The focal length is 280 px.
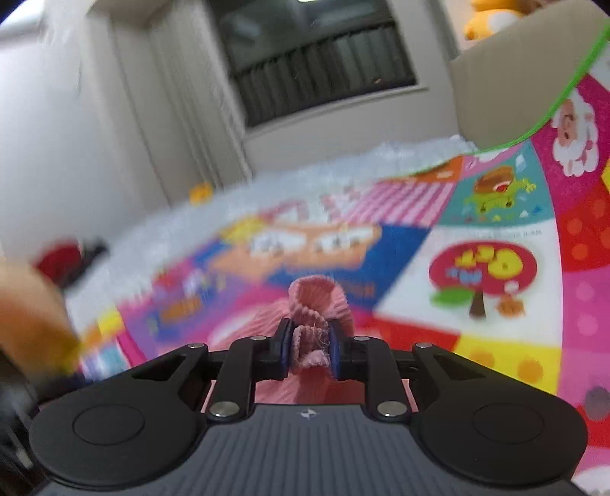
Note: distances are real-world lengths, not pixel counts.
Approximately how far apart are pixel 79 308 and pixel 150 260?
0.279 meters

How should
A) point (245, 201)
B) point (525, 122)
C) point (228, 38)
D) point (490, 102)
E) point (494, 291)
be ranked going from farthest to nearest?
point (228, 38) > point (245, 201) > point (490, 102) > point (525, 122) > point (494, 291)

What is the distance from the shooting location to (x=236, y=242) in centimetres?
60.5

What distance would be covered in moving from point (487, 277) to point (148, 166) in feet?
7.167

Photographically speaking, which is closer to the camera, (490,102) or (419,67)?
(490,102)

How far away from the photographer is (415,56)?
1443mm

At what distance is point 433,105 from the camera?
62.49 inches

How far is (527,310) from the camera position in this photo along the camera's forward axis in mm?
199

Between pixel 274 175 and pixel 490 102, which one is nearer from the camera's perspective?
pixel 490 102

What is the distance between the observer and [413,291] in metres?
0.287

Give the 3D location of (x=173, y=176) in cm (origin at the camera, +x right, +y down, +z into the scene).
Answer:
(-107.6, -65.6, 202.7)

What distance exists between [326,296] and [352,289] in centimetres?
19.4

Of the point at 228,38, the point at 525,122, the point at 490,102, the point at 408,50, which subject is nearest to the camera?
the point at 525,122

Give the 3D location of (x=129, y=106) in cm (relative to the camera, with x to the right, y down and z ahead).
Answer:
(-135.0, -114.9, 160.3)

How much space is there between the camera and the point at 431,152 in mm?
778

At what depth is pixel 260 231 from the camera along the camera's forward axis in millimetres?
618

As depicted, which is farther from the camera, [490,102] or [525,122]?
[490,102]

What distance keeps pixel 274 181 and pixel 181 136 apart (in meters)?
1.579

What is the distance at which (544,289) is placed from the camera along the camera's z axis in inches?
8.09

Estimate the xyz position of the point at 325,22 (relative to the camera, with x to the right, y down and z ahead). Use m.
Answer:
(0.128, -1.728, 1.545)

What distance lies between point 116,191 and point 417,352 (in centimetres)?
205.5

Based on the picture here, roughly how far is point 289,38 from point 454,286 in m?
2.233

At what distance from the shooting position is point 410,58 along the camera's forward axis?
146.8cm
